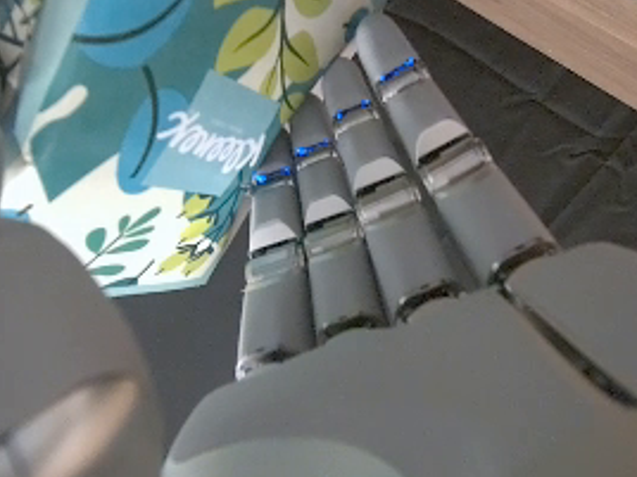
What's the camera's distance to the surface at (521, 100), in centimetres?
67.8 centimetres
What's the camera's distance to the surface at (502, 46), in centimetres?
70.2 centimetres
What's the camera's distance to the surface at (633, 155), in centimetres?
60.4 centimetres
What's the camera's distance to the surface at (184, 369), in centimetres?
91.6 centimetres
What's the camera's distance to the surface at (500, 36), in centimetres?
70.5 centimetres
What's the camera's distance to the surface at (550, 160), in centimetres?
65.2 centimetres
